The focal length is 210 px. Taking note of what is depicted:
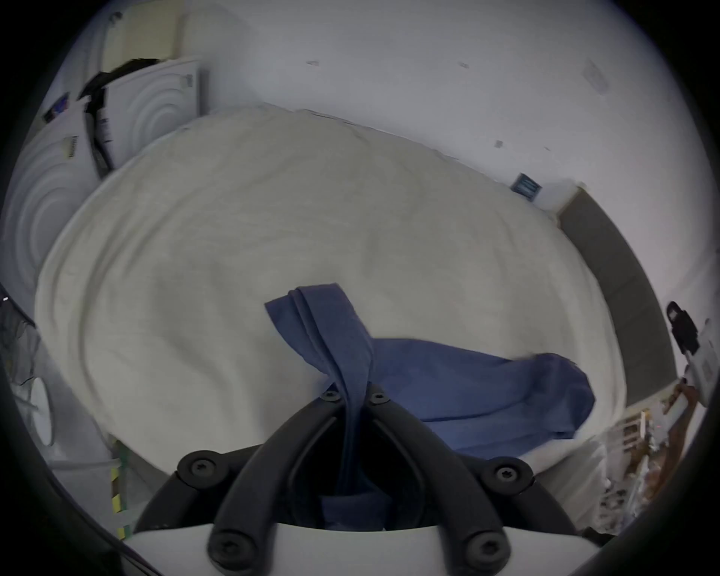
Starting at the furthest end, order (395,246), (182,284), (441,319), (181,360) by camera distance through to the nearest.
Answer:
1. (395,246)
2. (441,319)
3. (182,284)
4. (181,360)

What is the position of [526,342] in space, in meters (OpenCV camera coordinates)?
(0.320, 0.103, 0.322)

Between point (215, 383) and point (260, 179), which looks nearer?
point (215, 383)

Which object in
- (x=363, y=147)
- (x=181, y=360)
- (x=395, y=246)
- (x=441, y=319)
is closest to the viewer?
(x=181, y=360)

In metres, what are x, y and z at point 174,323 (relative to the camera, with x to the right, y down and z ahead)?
(-0.222, 0.041, 0.190)

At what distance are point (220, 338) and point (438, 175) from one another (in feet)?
2.287

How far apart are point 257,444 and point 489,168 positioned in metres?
1.327

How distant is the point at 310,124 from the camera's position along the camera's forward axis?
1.990 feet

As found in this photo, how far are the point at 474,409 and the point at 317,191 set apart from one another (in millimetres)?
436

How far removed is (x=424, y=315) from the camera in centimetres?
28.8

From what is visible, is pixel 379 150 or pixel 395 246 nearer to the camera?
pixel 395 246

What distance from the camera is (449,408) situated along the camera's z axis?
0.216 metres

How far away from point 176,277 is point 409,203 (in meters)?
0.440

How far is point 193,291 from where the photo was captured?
0.216m

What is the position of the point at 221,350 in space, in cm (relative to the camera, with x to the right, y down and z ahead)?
(-15.1, 6.7, 19.4)

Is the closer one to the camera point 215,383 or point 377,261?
point 215,383

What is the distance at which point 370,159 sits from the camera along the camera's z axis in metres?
0.508

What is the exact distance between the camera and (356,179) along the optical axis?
42.4 centimetres

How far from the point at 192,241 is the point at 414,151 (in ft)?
2.506

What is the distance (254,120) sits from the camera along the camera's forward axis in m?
0.552

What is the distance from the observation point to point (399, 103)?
2.356 feet

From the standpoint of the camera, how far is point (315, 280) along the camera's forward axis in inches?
10.68

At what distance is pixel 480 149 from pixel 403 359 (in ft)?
3.675
